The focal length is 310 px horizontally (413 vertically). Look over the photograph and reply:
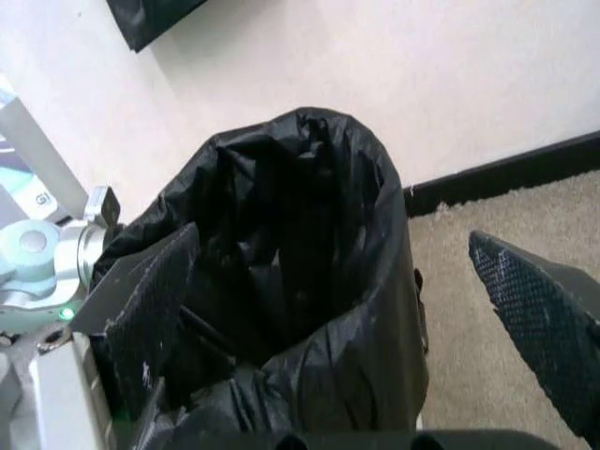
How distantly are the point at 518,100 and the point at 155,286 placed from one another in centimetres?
57.3

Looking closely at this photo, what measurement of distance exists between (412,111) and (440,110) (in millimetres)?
45

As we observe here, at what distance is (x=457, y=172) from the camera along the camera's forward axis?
1.813 feet

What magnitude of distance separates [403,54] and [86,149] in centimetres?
72.7

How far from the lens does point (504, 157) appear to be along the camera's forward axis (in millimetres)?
520

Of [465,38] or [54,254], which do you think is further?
[465,38]

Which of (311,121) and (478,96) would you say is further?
(478,96)

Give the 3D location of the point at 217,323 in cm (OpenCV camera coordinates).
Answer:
(-9.4, 8.8, 36.1)

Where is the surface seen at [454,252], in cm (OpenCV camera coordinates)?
(27.4, 3.6, 52.2)

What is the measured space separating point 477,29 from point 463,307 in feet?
1.011

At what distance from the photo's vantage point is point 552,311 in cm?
7.7

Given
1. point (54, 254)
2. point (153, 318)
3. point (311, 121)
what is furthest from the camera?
point (54, 254)

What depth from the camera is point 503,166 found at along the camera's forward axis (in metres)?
0.523

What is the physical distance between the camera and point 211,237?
0.353 m

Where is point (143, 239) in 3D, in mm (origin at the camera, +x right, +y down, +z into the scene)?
(-159, 12, 318)

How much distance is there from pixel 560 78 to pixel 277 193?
44.6 cm

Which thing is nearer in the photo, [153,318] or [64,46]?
[153,318]

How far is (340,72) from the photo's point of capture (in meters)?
0.514

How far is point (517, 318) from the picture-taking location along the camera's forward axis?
0.298ft

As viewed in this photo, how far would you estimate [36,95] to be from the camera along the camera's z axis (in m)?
0.685

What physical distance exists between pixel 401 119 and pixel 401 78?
0.055m

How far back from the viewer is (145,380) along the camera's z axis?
7.9cm

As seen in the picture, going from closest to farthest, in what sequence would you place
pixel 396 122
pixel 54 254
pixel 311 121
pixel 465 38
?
pixel 311 121 → pixel 54 254 → pixel 465 38 → pixel 396 122
